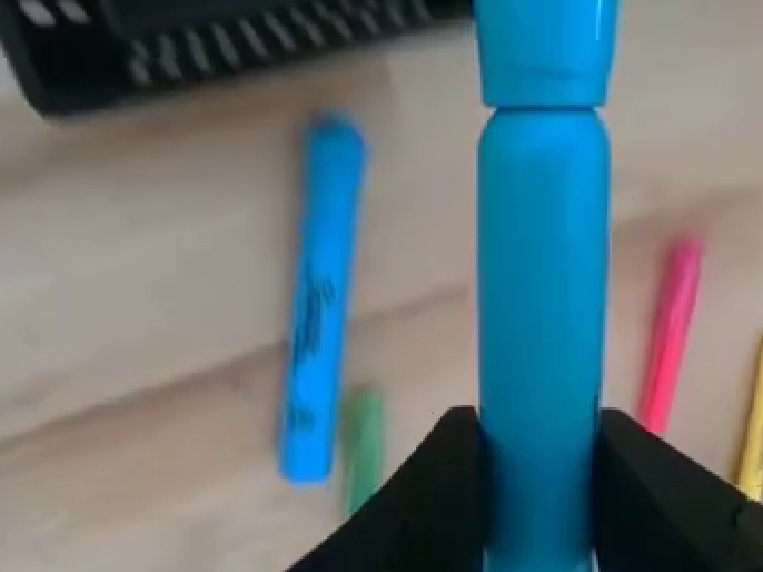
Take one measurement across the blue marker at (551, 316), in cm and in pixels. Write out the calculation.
Actual size ≈ 1.6 cm
Edges: (479, 316), (606, 316)
Size in the image = 606 - 479 = 127 px
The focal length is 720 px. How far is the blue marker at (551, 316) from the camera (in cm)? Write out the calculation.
Distance = focal length · actual size / size in the image = 720 · 1.6 / 127 = 9.1 cm
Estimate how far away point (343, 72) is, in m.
0.219
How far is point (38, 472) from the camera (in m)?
0.230
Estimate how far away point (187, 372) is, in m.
0.235
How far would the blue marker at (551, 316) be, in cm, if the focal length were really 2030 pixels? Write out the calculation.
Distance = focal length · actual size / size in the image = 2030 · 1.6 / 127 = 25.6 cm
